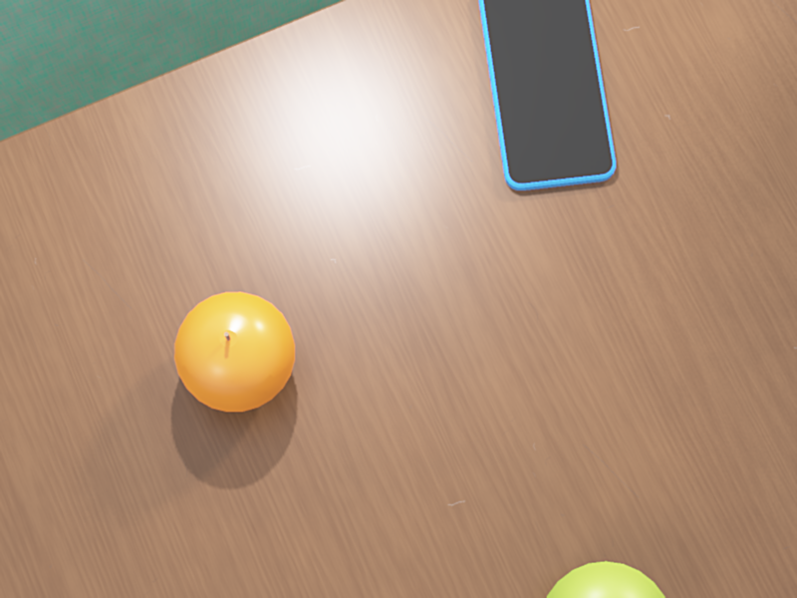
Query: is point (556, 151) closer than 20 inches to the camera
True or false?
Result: False
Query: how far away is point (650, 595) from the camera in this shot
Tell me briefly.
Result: I'd say 31.7 inches.
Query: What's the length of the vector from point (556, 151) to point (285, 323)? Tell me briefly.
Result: It's about 8.1 inches.
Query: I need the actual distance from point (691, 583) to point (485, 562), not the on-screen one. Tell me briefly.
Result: They're about 4.8 inches apart.
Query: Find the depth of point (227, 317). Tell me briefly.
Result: It's roughly 33.2 inches from the lens.
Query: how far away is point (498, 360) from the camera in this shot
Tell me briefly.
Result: About 35.4 inches.
